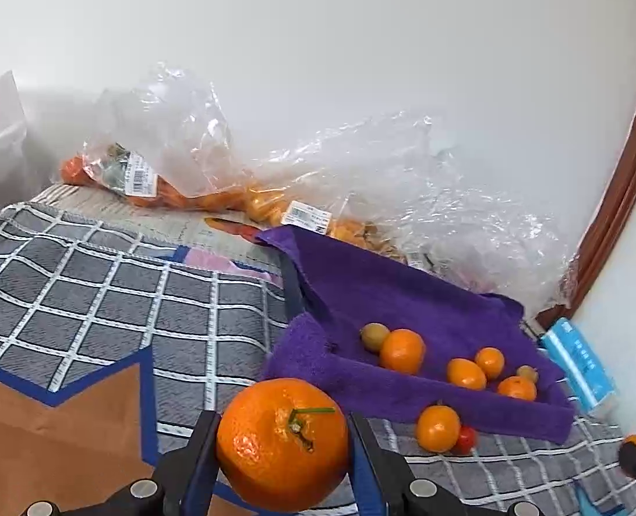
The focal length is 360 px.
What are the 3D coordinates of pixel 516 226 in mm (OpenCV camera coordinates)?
(249, -51, 403)

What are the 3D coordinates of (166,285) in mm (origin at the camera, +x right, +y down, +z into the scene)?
(-116, 18, 257)

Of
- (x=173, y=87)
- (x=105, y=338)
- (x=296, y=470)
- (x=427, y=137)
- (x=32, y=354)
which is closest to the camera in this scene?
(x=296, y=470)

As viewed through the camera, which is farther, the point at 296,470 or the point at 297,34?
the point at 297,34

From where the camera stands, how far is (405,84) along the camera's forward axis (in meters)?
0.493

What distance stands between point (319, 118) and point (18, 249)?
41.7cm

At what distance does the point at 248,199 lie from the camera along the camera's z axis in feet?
1.486

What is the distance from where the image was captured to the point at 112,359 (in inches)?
6.80

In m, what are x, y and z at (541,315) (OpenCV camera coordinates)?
(0.537, 0.107, 0.730)

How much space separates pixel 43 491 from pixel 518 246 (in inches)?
21.12

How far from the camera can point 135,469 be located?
0.404ft

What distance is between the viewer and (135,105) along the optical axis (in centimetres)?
27.2

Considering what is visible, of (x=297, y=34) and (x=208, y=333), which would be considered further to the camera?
(x=297, y=34)

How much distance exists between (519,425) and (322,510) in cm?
22.4

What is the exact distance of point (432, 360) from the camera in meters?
0.315

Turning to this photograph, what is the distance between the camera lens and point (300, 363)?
0.656ft

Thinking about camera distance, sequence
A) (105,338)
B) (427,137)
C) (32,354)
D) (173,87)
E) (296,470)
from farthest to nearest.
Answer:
(427,137) > (173,87) > (105,338) > (32,354) > (296,470)

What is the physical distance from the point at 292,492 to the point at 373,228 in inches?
17.09

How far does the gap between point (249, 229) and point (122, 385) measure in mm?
279

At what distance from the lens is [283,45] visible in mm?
445

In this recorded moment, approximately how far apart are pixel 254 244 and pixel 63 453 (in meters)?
0.296

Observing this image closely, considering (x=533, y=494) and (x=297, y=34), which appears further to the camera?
(x=297, y=34)

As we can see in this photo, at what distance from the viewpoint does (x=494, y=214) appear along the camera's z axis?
0.437 metres
